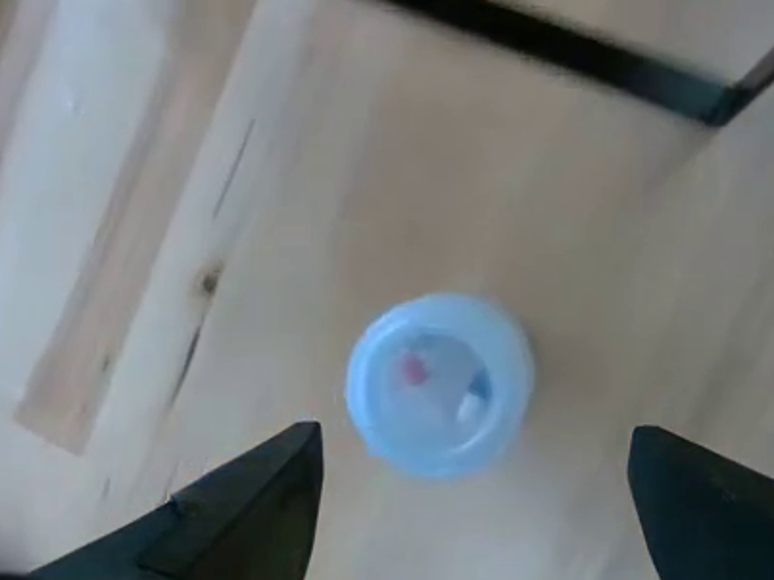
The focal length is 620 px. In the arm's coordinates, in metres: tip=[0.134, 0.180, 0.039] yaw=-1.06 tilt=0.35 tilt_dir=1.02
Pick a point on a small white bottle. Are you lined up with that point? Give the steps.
Small white bottle: pixel (442, 381)
Where the gripper would land: (508, 413)
Gap right in the picture ≈ -0.017 m
Gap up in the picture ≈ 0.008 m
Picture right, in the arm's axes = (cos(yaw), sin(yaw)) = (cos(-1.06), sin(-1.06)) = (0.489, -0.872)
Picture up, in the arm's axes = (-sin(yaw), cos(yaw)) = (0.872, 0.489)
Move = gap right × picture right + gap up × picture up = -0.017 × (0.489, -0.872) + 0.008 × (0.872, 0.489) = (-0.001, 0.019) m
New position = tip + move = (0.134, 0.180) + (-0.001, 0.019) = (0.133, 0.199) m
Distance to move = √((-0.001)² + 0.019²) = 0.019 m
Lined up (within 0.02 m)? 0.019 < 0.02, so yes
